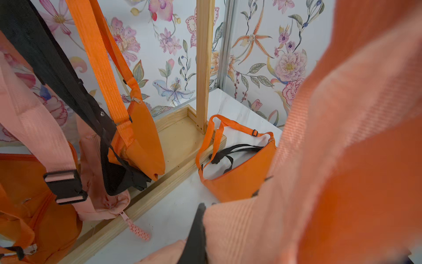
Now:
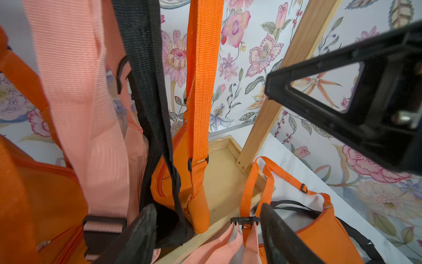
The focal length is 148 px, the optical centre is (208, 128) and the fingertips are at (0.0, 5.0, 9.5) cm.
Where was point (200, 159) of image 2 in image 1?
[122, 119]
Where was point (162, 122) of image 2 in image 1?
[74, 99]
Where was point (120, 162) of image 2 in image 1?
[54, 131]
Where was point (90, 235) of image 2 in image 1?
[53, 184]
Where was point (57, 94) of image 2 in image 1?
out of view
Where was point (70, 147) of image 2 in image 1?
[10, 127]
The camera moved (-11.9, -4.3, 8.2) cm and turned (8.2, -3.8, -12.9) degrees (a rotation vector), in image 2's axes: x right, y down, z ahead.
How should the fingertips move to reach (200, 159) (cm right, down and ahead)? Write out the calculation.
Match in image 1: (122, 119)
Lens distortion: small
Corrected for the turn = (122, 119) rotated by (-8.2, 3.8, 12.9) degrees = (137, 123)
Parallax in x = 137 - 200 = -63 px
Pixels from centre = 137 - 208 = -71 px
Depth = (focal length * move right - pixels from centre * move ahead) / parallax = (148 * (-11.9) - (-71) * 8.2) / (-63) = (-1761.2 - (-582.2)) / (-63) = -1179 / (-63) = 18.7 cm
Right of the camera: about -1.0 cm
Down from the camera: about 3.6 cm
From the fingertips = (right, down, depth) - fingertips = (-1.0, 3.6, 18.7) - (0.0, 5.0, 9.5) = (-1.0, -1.4, 9.2) cm
Between the fingers? no
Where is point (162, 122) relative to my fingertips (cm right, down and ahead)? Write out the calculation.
Match in image 1: (74, 99)
Lens distortion: small
Corrected for the turn = (74, 99) rotated by (-8.2, 3.8, 12.9) degrees = (101, 96)
Parallax in x = 101 - 162 = -61 px
Pixels from centre = 101 - 208 = -107 px
Depth = (focal length * move right - pixels from centre * move ahead) / parallax = (148 * (-11.9) - (-107) * 8.2) / (-61) = (-1761.2 - (-877.4)) / (-61) = -883.8 / (-61) = 14.5 cm
Right of the camera = (x - centre x) * depth / focal length = (162 - 208) * 14.5 / 148 = -4.5 cm
Down from the camera = (y - centre y) * depth / focal length = (122 - 128) * 14.5 / 148 = -0.6 cm
From the fingertips = (right, down, depth) - fingertips = (-4.5, -0.6, 14.5) - (0.0, 5.0, 9.5) = (-4.5, -5.6, 5.0) cm
Between the fingers? no
